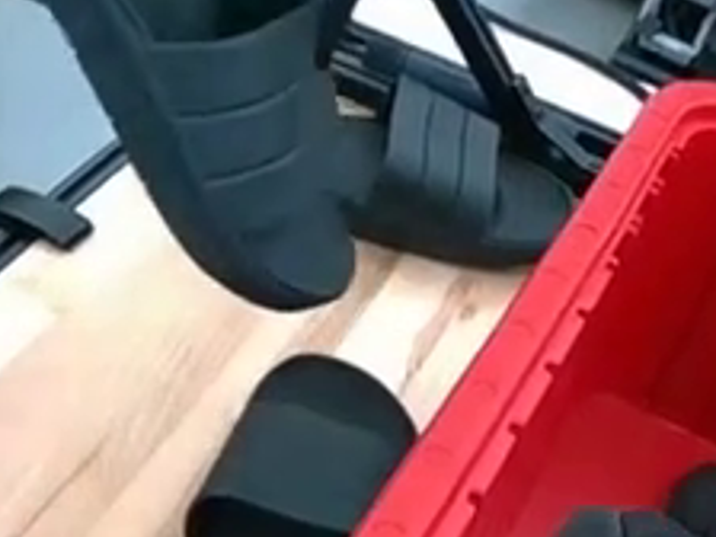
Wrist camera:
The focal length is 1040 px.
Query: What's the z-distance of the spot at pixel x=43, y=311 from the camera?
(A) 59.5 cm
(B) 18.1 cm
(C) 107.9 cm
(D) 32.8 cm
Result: A
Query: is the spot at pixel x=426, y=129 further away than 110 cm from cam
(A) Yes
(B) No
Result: B
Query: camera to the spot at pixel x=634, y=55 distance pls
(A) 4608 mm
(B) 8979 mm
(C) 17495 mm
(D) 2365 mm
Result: D
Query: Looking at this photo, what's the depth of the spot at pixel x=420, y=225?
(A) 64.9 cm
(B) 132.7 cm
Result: A
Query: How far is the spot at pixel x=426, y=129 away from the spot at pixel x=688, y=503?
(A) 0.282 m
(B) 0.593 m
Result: A
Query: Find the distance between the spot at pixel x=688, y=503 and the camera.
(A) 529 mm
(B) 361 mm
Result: A
